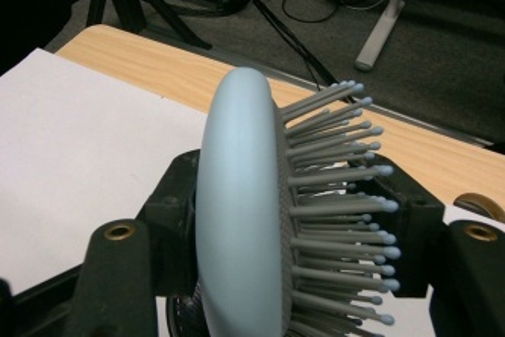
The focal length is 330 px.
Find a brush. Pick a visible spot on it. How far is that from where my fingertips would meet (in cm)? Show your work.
Where the fingertips would meet: at (275, 173), depth ≈ 11.2 cm
Brush: at (296, 252), depth ≈ 8.1 cm
Forward = object depth - fingertip depth = 8.1 - 11.2 = -3.1 cm
Right of the fingertips ≈ 0.3 cm
Down from the fingertips ≈ 1.8 cm
Distance = √(forward² + right² + down²) = √((-3.1)² + 0.3² + 1.8²) = 3.6 cm
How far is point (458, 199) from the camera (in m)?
0.32
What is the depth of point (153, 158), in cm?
33.0
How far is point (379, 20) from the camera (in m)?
1.44
